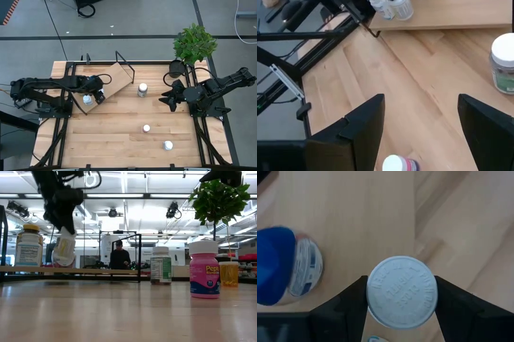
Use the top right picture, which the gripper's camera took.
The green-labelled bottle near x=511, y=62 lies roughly 0.210m from the fingertips.
